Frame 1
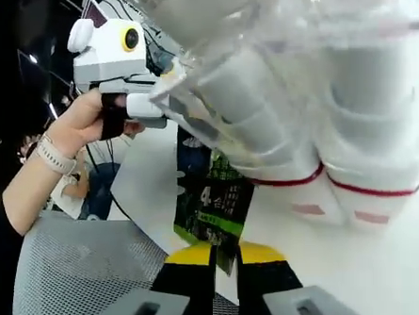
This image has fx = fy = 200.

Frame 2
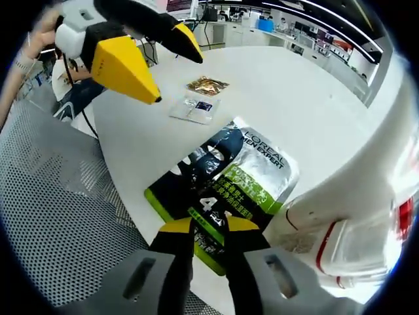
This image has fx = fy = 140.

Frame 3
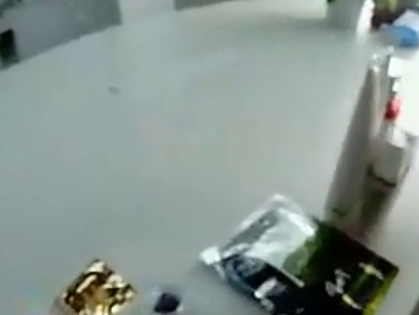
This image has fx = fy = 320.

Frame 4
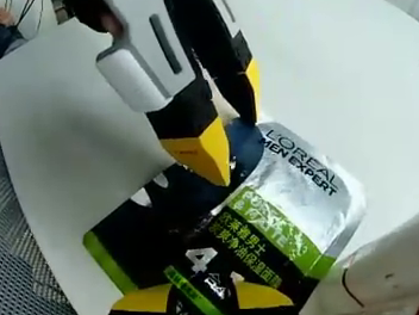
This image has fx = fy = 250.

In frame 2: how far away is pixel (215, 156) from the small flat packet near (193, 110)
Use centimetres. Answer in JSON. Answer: {"estimate_cm": 9.0}
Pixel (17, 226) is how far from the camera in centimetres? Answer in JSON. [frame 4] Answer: {"estimate_cm": 13.2}
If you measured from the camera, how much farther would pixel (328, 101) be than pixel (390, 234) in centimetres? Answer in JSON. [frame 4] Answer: {"estimate_cm": 13.2}
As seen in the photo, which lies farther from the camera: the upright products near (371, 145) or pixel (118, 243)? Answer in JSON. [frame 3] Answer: {"estimate": "pixel (118, 243)"}
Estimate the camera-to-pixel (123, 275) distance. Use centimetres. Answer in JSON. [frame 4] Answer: {"estimate_cm": 11.8}
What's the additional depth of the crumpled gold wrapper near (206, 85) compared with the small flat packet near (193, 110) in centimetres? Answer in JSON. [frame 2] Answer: {"estimate_cm": 4.1}
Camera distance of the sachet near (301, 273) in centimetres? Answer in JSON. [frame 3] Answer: {"estimate_cm": 26.1}
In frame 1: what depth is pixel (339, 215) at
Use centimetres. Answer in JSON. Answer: {"estimate_cm": 7.3}
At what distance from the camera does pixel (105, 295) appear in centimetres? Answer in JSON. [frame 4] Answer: {"estimate_cm": 11.1}
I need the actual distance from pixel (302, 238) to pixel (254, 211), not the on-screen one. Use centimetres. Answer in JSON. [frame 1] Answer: {"estimate_cm": 4.4}
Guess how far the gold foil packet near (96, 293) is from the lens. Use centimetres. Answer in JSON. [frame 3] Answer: {"estimate_cm": 26.2}
